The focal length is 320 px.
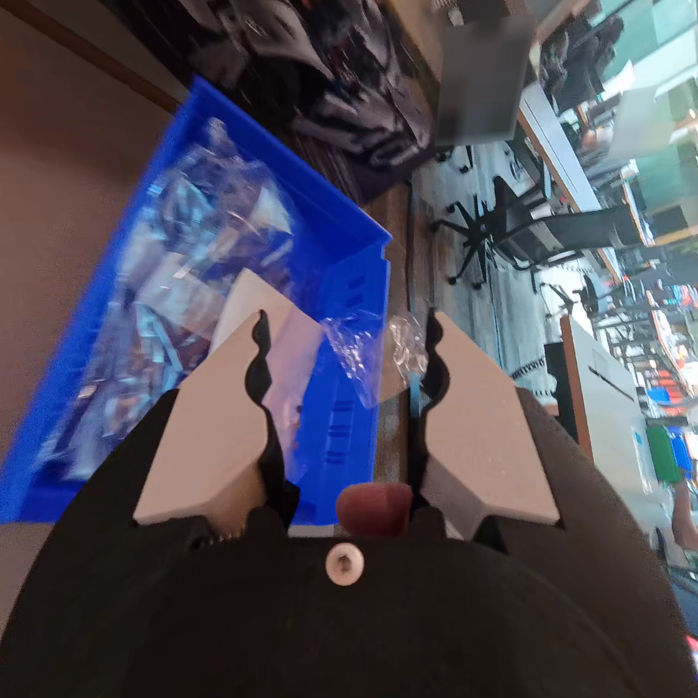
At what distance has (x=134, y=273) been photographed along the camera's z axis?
0.194m

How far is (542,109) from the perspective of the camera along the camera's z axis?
6.367ft

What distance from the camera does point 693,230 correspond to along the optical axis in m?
4.064

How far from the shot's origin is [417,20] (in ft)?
0.770

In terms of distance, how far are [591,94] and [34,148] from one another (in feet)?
14.198

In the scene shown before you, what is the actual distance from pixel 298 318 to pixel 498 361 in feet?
7.836

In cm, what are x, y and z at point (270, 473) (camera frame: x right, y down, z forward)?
(-1.8, 2.8, 7.2)

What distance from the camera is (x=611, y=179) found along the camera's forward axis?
11.476 feet

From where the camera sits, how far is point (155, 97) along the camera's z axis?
0.999 ft

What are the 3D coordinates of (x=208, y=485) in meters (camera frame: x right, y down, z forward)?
(-0.028, 0.027, 0.065)

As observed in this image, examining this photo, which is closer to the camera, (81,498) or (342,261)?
(81,498)

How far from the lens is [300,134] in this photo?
0.333 meters

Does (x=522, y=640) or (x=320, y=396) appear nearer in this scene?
(x=522, y=640)

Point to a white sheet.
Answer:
(256, 304)

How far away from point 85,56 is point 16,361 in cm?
26.7

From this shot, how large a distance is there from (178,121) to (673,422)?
2.786m

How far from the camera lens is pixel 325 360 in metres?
0.343
